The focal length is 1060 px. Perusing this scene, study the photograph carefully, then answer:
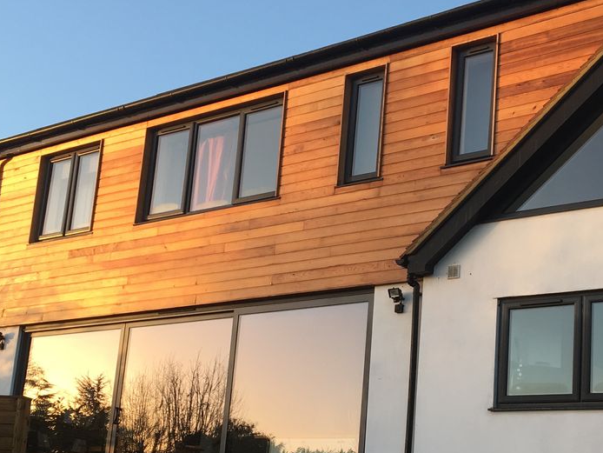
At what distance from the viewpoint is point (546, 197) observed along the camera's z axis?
9.97 metres

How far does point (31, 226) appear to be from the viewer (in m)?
15.9

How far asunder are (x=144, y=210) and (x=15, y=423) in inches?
210

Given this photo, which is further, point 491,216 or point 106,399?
point 106,399

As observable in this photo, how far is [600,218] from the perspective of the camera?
9505 millimetres

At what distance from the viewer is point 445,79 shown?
11.6m

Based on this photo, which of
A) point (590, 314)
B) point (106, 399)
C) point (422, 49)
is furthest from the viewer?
point (106, 399)

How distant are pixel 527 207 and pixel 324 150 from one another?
3.08 metres

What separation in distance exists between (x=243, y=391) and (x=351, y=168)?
2898 mm

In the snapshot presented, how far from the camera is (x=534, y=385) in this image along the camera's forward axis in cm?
954

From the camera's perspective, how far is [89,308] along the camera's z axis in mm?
14458

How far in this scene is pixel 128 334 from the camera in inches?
555

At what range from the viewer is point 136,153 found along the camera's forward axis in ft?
48.5

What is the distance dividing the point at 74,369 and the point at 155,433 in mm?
1987

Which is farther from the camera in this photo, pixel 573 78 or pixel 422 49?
pixel 422 49

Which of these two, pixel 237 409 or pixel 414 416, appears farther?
pixel 237 409

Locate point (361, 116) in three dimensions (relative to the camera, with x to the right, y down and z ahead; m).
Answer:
(0.71, -1.27, 12.45)

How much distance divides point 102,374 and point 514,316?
6.50 m

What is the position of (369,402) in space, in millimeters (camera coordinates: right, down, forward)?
(703, 1810, 10807)

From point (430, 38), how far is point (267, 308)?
3.61m

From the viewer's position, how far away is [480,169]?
35.3ft

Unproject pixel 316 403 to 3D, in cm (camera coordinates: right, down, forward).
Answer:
(17, 195, 1159)

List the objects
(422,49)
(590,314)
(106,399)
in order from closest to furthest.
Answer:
1. (590,314)
2. (422,49)
3. (106,399)
